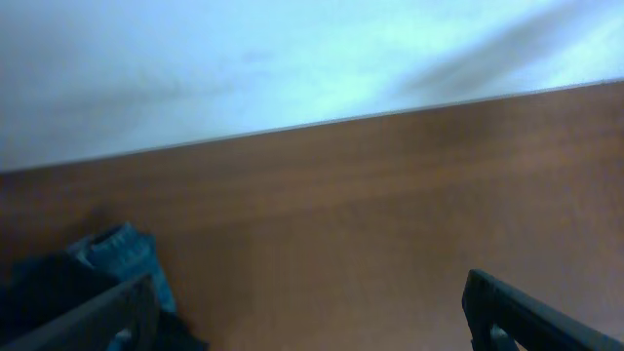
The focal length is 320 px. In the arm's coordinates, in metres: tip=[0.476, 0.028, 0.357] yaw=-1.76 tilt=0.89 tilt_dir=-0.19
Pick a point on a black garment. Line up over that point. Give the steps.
Black garment: at (61, 283)
Where the gripper would land: (309, 316)
Error right in the image ≈ -0.286 m
Error up in the image ≈ 0.029 m
Image right, in the arm's axes = (cos(yaw), sin(yaw)) = (cos(-1.76), sin(-1.76)) = (-0.188, -0.982)
Image up, in the arm's axes = (-sin(yaw), cos(yaw)) = (0.982, -0.188)
Move = error right × image right + error up × image up = -0.286 × (-0.188, -0.982) + 0.029 × (0.982, -0.188) = (0.082, 0.275) m
New position = tip + move = (0.476, 0.028) + (0.082, 0.275) = (0.558, 0.303) m
Length of the move = √(0.082² + 0.275²) = 0.287 m
Lined up to begin with (within 0.02 m)? 0.287 ≥ 0.02, so no
